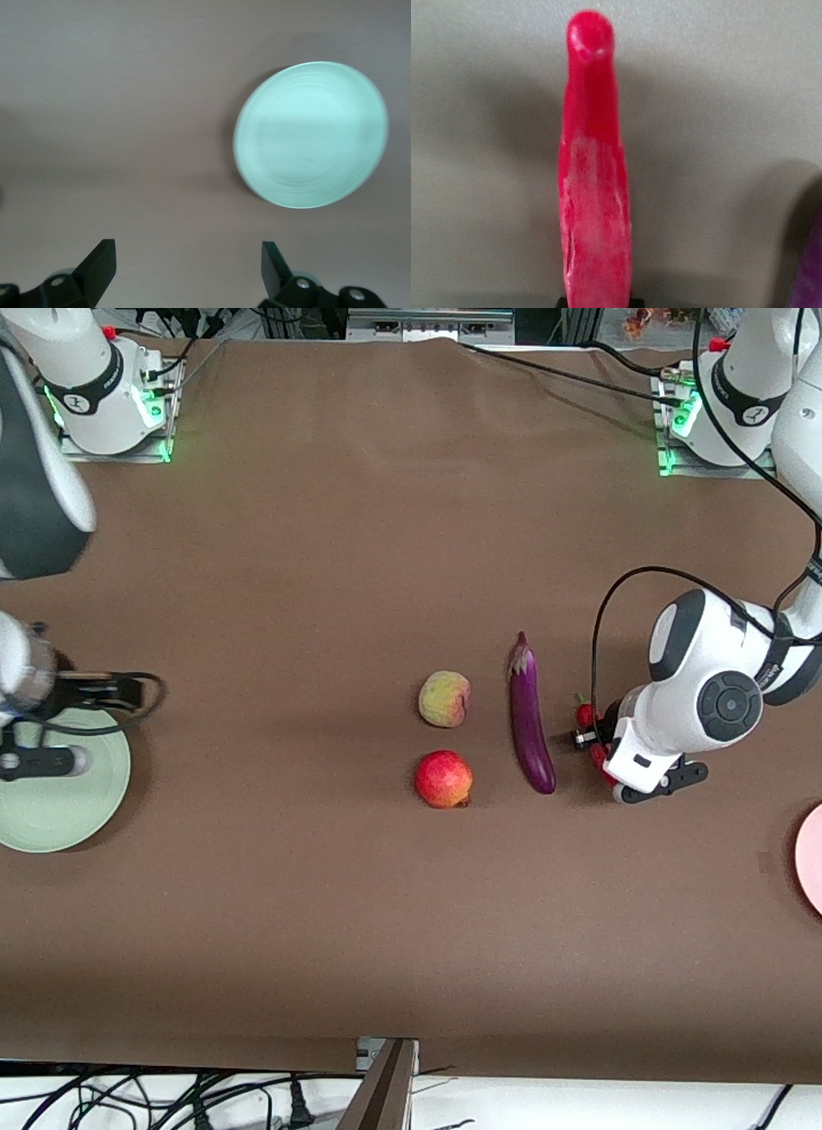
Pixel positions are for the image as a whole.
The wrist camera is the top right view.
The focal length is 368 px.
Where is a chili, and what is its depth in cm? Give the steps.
Position in the image: (595, 196)
Edge pixels: (560, 209), (630, 207)
Size in the image = sqrt((630 - 560)^2 + (209 - 207)^2) = 70 px
Physical size ≈ 2.2 cm
Depth = focal length * physical size / size in the image = 368 * 2.2 / 70 = 11.6 cm
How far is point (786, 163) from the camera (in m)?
0.140
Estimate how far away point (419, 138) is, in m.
0.125
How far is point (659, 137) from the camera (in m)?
0.132
